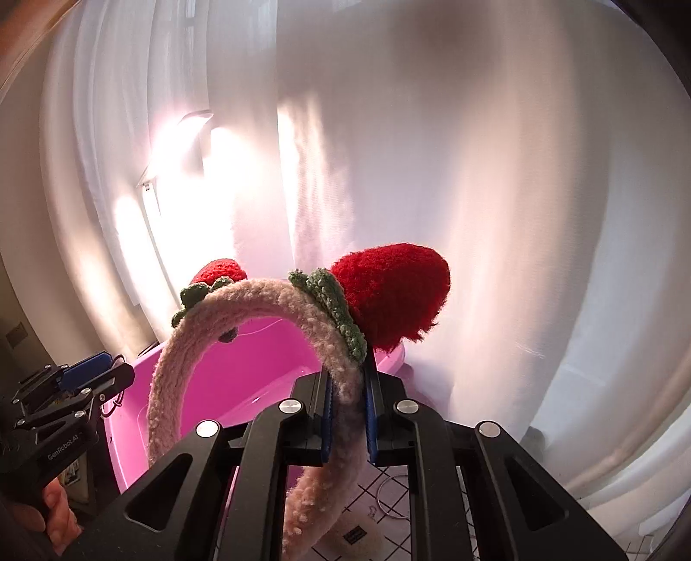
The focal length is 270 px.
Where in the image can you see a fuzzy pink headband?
(181,366)

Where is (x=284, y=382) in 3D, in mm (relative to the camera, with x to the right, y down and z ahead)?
(-113, 160, 450)

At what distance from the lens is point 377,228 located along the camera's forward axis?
0.952ft

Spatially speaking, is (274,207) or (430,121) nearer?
(430,121)

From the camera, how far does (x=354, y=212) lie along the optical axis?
28.8 centimetres

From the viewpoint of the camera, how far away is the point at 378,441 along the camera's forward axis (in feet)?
0.218

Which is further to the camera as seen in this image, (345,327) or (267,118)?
(267,118)

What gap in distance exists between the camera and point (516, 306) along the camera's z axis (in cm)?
21.2

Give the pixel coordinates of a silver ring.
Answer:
(388, 496)

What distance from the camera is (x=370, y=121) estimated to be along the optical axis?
0.220 m

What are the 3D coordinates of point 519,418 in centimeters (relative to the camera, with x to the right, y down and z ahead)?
(19.3, 14.1, 22.9)

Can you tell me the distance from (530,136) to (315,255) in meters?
0.296

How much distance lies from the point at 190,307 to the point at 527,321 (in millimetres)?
264

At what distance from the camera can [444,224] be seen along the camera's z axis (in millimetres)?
251

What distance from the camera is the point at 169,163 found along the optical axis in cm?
38.0

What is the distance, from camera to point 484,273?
230mm

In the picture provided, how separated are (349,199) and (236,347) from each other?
282 mm

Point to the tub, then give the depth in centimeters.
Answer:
(242,371), 41.0 centimeters

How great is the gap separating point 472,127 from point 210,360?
44.5 cm

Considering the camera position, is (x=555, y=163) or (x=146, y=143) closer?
(x=555, y=163)
